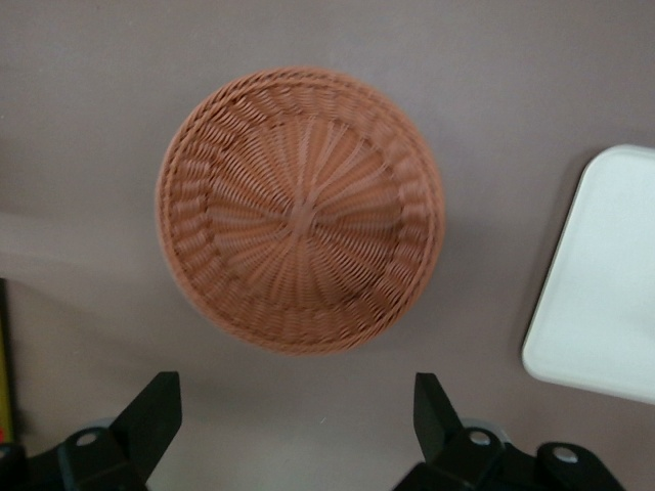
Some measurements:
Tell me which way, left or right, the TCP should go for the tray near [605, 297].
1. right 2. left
1
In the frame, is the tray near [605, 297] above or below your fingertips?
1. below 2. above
2
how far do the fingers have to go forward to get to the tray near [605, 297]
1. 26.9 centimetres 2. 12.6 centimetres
1
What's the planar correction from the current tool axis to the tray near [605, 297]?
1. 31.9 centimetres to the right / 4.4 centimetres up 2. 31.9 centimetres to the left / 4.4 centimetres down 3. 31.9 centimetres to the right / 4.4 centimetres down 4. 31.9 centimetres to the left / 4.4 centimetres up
3
